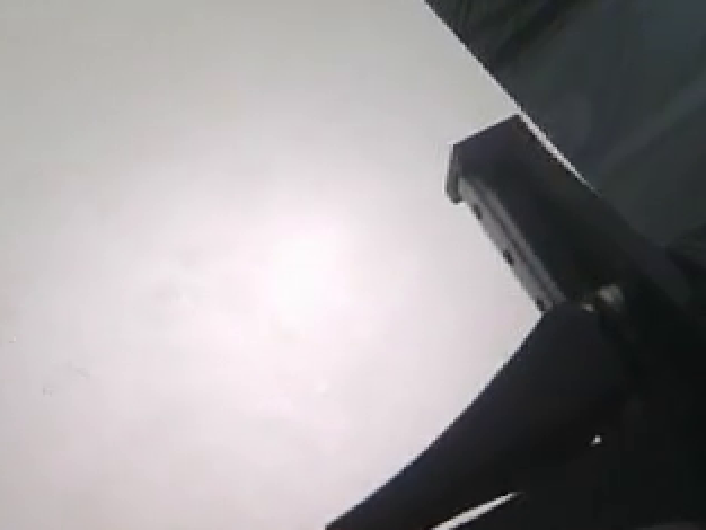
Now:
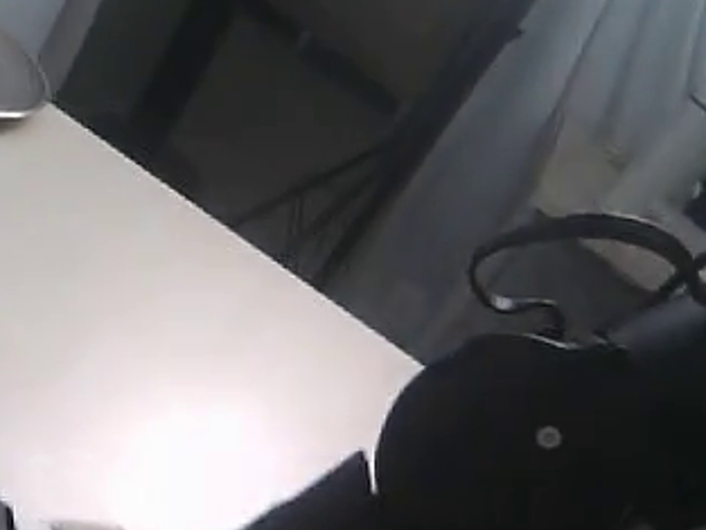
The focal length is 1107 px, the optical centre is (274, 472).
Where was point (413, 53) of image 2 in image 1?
out of view
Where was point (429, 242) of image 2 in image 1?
[621, 61]
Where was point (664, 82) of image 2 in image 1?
out of view
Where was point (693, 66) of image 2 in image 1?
out of view
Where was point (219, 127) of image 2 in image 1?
out of view
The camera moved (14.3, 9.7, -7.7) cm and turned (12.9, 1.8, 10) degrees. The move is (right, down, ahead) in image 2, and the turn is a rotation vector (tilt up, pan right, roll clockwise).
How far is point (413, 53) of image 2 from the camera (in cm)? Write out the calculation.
Match in image 1: out of view, so can't triangulate
Depth ~ 359.8 cm
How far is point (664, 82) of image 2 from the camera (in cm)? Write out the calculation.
Match in image 1: out of view, so can't triangulate
Depth ~ 199.6 cm
